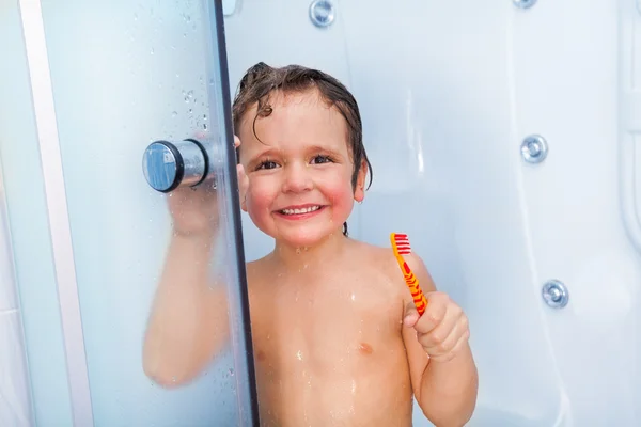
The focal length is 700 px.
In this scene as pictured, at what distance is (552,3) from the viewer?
1021 mm

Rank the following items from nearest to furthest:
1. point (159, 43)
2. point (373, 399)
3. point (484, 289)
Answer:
1. point (159, 43)
2. point (373, 399)
3. point (484, 289)

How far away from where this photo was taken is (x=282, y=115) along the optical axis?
35.7 inches

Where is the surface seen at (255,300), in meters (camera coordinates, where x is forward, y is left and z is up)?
(0.94, 0.09, -0.12)

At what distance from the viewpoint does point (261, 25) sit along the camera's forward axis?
4.18ft

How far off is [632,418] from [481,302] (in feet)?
0.90

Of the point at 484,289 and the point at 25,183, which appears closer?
the point at 25,183

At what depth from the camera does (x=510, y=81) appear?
1.08m

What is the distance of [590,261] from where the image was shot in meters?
1.02

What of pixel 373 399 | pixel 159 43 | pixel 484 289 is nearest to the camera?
pixel 159 43

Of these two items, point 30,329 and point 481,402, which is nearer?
point 30,329

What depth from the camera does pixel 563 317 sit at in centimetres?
105

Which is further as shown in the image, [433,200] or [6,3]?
[433,200]

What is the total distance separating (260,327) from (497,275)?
1.33 ft

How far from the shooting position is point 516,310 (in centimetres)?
110

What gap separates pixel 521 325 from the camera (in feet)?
3.61

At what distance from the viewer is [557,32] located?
102 cm

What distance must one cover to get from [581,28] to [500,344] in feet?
1.63

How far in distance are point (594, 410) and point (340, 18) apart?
758 mm

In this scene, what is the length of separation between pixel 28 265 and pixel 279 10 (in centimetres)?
68

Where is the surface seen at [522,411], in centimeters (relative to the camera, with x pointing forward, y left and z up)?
(111, -32, -31)

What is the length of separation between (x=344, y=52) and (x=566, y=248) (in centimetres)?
50

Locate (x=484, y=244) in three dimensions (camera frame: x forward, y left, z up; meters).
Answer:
(1.13, -0.26, -0.05)
